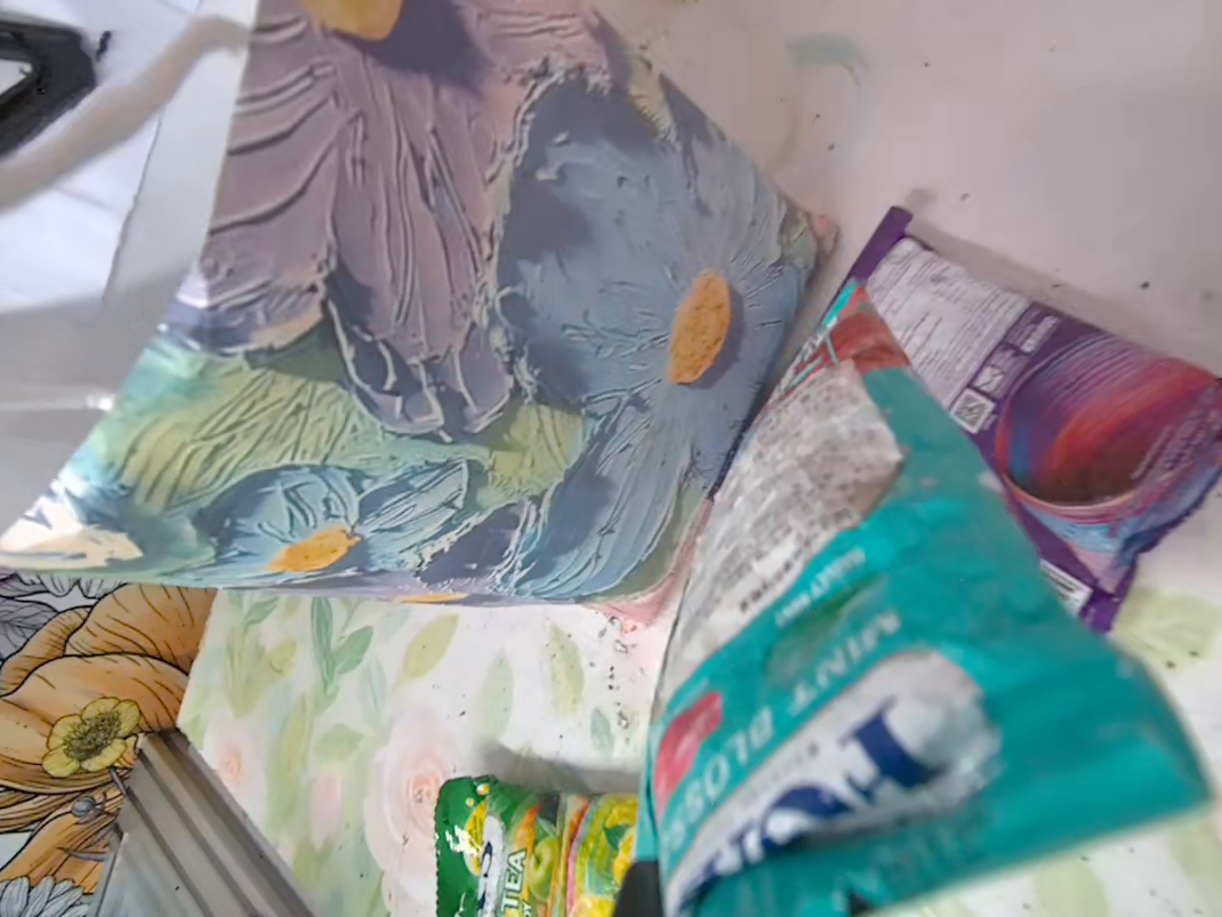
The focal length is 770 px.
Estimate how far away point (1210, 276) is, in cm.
26.5
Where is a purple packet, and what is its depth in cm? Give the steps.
Position in the image: (1103, 426)
Edges: (857, 261), (1191, 512)
Size in pixels = √((1191 - 857)² + (512 - 261)²) = 418 px
Physical size ≈ 14.6 cm
Distance from the camera = focal length · physical size / size in pixels = 770 · 14.6 / 418 = 26.9 cm
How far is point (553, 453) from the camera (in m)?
0.212
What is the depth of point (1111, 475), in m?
0.248
